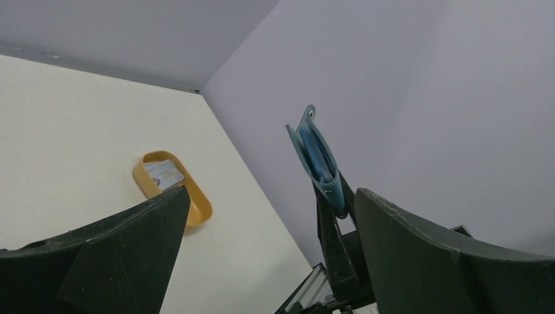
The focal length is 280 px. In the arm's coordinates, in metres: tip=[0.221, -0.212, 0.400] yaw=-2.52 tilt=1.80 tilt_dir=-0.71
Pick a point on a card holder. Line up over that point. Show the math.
Card holder: pixel (319, 157)
Going straight down, the gripper lands: below the picture
Gap right in the picture ≈ 0.049 m
Gap up in the picture ≈ 0.090 m
Picture right, in the arm's axes = (cos(yaw), sin(yaw)) = (cos(-2.52), sin(-2.52)) = (-0.813, -0.582)
Picture up, in the arm's axes = (-sin(yaw), cos(yaw)) = (0.582, -0.813)
Move = gap right * picture right + gap up * picture up = 0.049 * (-0.813, -0.582) + 0.090 * (0.582, -0.813) = (0.013, -0.102) m
Target = tip + move = (0.221, -0.212) + (0.013, -0.102) = (0.234, -0.314) m
Length of the move = sqrt(0.013^2 + (-0.102)^2) = 0.103 m
Already lined up (within 0.02 m)? 0.103 >= 0.02, so no
